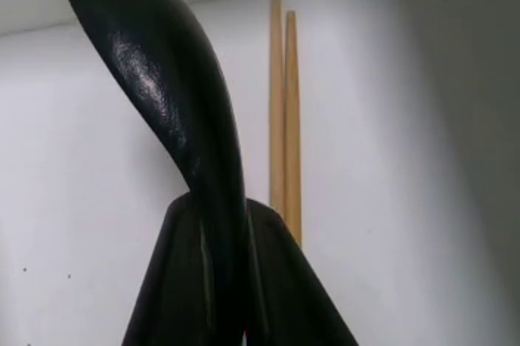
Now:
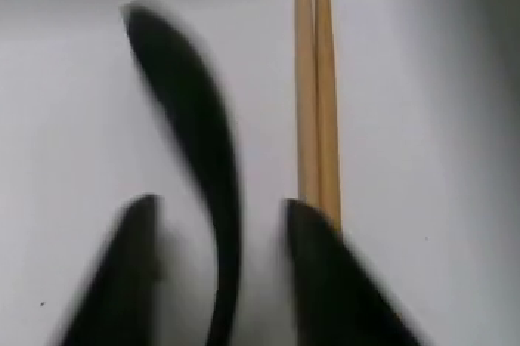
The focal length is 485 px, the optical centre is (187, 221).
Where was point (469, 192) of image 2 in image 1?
[403, 199]
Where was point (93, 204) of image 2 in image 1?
[111, 203]
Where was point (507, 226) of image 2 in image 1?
[433, 226]
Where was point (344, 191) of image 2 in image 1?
[305, 196]
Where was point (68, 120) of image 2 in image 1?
[93, 139]
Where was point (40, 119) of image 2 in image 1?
[72, 137]
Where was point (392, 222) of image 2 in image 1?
[342, 221]
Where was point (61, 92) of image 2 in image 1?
[88, 117]
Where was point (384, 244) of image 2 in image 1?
[335, 238]
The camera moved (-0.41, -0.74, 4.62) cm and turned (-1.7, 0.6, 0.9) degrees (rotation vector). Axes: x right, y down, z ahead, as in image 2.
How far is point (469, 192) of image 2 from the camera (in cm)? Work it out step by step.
In image 1: (403, 199)
Lens distortion: small
With the camera's turn undone = (403, 199) rotated by (1.7, -0.6, -0.9) degrees = (397, 181)
Shift in x = 397 - 469 = -72 px
Pixels from centre = 397 - 187 = 210 px
Depth = (focal length · move right - pixels from centre · move ahead) / shift = (485 · (-0.41) - 210 · 4.62) / (-72) = (-198.85 - 970.2) / (-72) = -1169.05 / (-72) = 16.2 cm
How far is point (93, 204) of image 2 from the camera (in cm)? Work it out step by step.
In image 1: (111, 203)
Lens distortion: small
With the camera's turn undone = (111, 203) rotated by (1.7, -0.6, -0.9) degrees = (105, 190)
Shift in y = 190 - 204 = -14 px
Pixels from centre = 190 - 221 = -31 px
Depth = (focal length · move down - pixels from centre · move ahead) / shift = (485 · (-0.74) - (-31) · 4.62) / (-14) = (-358.9 - (-143.22)) / (-14) = -215.68 / (-14) = 15.4 cm
